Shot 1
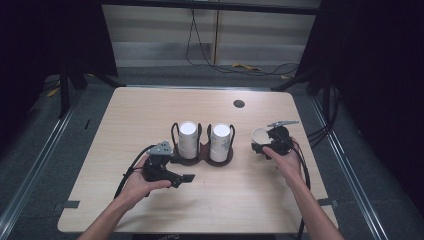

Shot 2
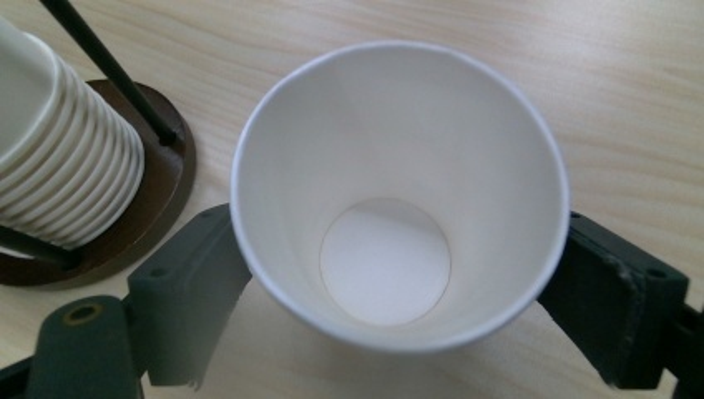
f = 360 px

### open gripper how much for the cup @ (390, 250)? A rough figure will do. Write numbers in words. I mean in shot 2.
Sixty-four millimetres.

